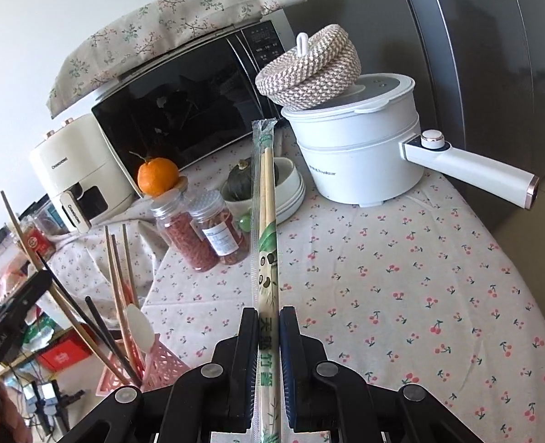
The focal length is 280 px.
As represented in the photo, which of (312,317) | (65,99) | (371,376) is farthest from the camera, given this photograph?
(65,99)

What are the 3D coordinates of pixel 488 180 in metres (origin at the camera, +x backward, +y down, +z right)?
(-0.260, -0.055, 0.256)

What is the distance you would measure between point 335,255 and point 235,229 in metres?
0.16

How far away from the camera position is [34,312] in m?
0.69

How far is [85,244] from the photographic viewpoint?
0.62 meters

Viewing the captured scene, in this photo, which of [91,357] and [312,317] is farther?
[91,357]

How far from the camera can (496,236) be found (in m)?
0.60

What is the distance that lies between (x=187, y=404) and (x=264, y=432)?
5.9 cm

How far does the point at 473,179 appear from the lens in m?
0.28

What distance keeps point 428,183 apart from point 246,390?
0.48 m

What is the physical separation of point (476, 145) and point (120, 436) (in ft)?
2.08

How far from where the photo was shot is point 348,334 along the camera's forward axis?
292 millimetres

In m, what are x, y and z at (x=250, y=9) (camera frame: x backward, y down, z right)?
(-0.473, -0.454, -0.045)

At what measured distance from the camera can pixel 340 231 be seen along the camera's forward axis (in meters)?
0.44

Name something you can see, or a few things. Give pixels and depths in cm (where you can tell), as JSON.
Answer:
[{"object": "clear printed wrapper", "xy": [267, 242]}, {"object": "squash", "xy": [241, 183], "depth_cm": 49.0}, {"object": "long handle", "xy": [485, 173], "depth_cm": 26.2}, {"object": "pink basket", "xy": [163, 361], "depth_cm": 25.3}, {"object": "cherry-print tablecloth", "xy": [405, 278], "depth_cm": 31.9}]

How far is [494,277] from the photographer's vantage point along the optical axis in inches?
10.09

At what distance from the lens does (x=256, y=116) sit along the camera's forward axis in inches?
24.58

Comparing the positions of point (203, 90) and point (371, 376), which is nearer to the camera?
point (371, 376)
